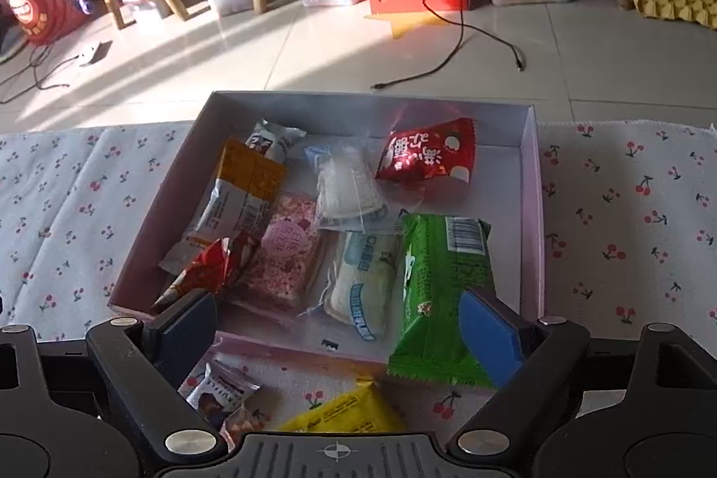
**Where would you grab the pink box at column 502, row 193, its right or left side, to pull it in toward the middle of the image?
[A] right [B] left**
B

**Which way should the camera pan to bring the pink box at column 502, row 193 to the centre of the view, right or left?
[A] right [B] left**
A

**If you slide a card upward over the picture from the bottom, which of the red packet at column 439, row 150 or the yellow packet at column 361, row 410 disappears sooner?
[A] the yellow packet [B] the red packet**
A

